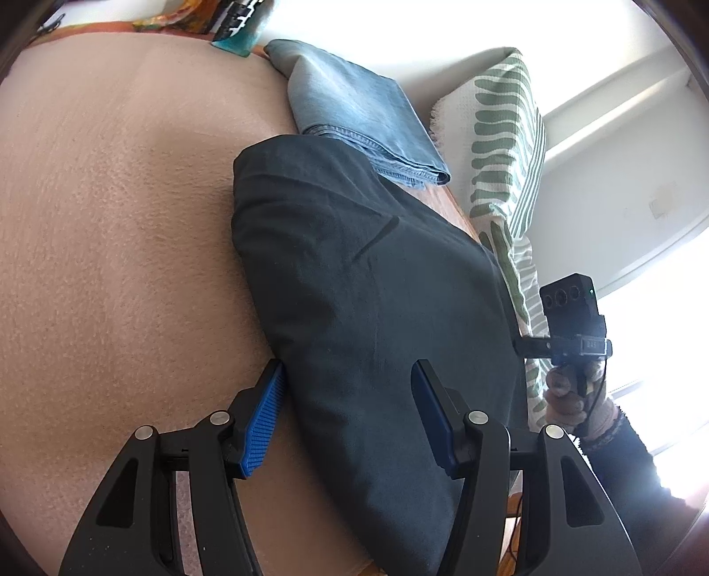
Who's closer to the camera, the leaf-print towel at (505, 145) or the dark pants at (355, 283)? the dark pants
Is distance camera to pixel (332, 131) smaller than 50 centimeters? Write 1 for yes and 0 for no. 1
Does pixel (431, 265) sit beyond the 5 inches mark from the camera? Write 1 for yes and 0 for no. 1
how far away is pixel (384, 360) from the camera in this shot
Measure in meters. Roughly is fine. approximately 0.12 meters
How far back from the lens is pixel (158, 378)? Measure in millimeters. approximately 88 millimeters
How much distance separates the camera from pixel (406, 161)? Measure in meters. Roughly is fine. approximately 0.30 meters
